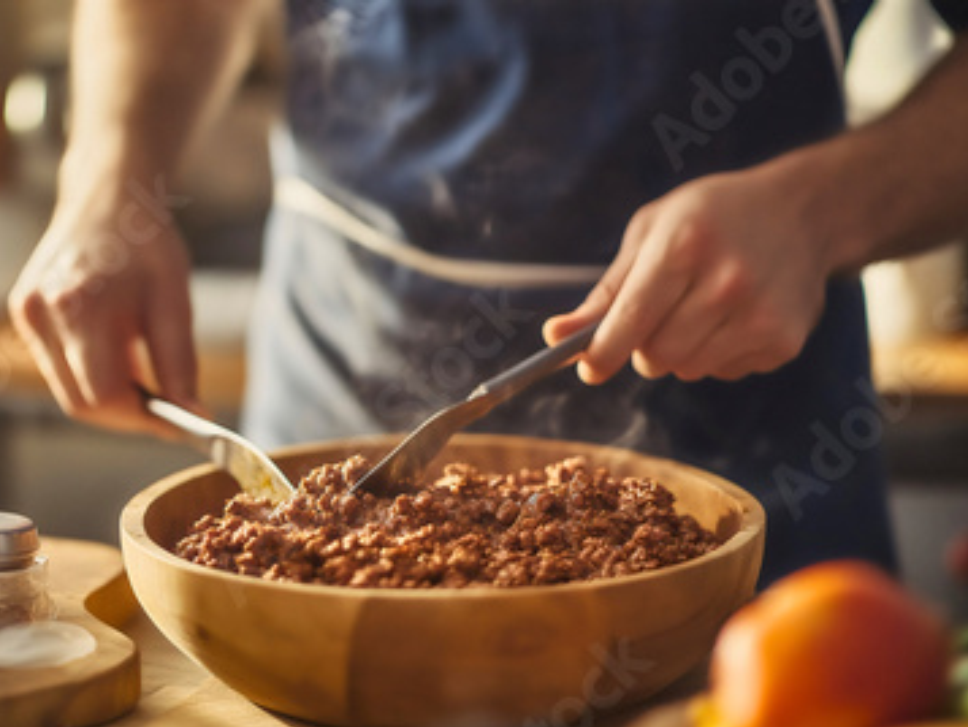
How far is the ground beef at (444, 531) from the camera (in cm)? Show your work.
Opposite edges: (185, 531), (717, 538)
Actual size ≈ 34.0 cm
Apparent size = √((717 − 185)² + (538 − 531)²) = 532 px
Focal length ≈ 1450 px
Depth = focal length × actual size / apparent size = 1450 × 34.0 / 532 = 92.7 cm
